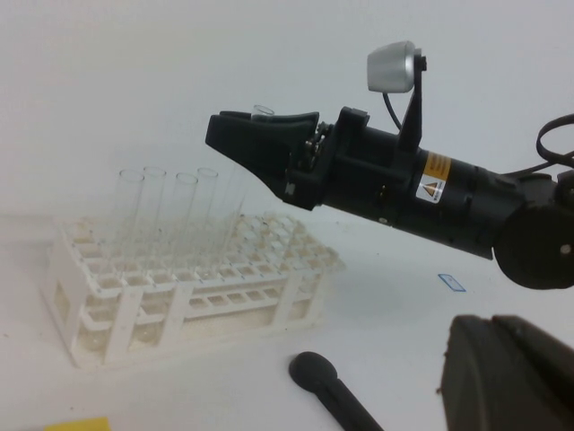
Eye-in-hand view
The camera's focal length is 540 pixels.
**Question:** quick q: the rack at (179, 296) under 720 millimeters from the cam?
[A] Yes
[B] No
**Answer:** [A] Yes

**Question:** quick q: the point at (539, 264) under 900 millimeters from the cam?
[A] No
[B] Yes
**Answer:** [B] Yes

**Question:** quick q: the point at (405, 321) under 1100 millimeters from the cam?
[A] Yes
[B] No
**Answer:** [A] Yes

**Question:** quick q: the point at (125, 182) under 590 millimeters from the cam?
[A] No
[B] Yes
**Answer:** [B] Yes

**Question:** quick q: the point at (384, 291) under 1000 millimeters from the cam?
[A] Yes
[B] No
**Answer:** [A] Yes

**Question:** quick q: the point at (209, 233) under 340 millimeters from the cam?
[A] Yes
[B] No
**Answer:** [B] No

